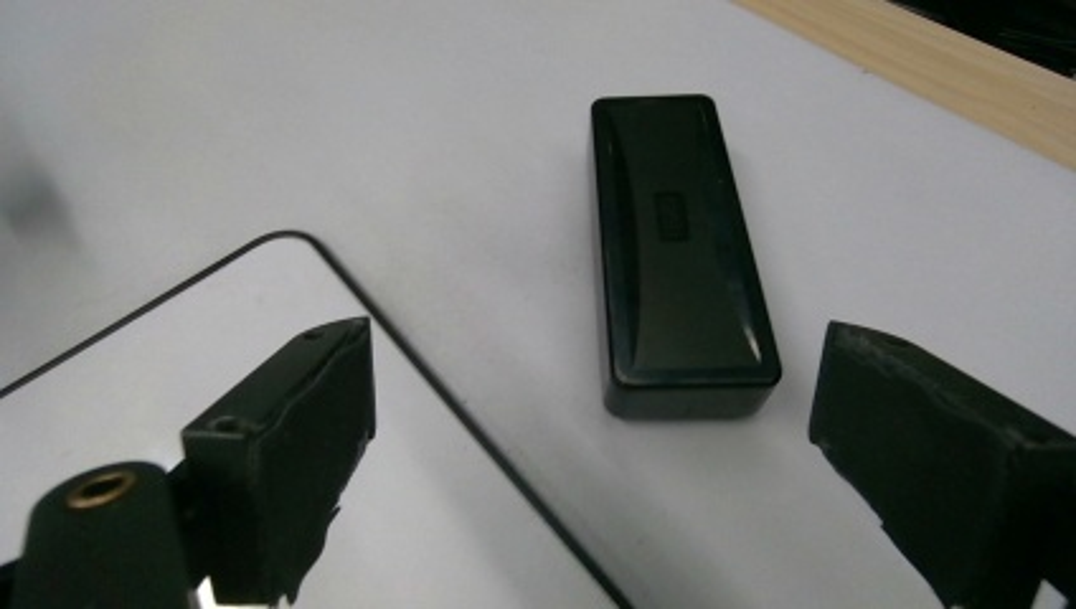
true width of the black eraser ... 4.7 cm.
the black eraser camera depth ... 17.5 cm.
